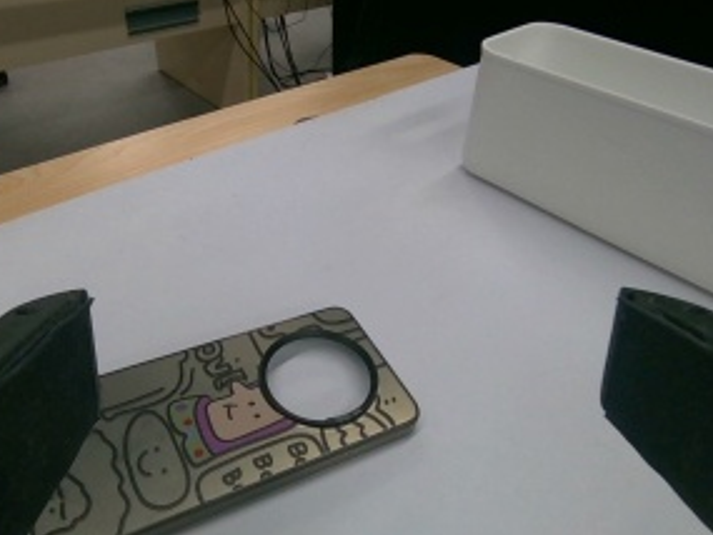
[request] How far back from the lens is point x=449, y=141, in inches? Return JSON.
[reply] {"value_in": 18.6}
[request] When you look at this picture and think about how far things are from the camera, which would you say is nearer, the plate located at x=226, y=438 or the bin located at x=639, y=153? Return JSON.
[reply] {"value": "plate"}
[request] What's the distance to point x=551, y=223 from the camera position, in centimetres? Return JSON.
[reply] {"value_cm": 39.4}
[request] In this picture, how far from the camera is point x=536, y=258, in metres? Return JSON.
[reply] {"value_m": 0.362}
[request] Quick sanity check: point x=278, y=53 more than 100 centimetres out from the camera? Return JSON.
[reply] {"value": true}
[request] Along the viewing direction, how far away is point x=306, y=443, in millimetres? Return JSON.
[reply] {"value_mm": 226}
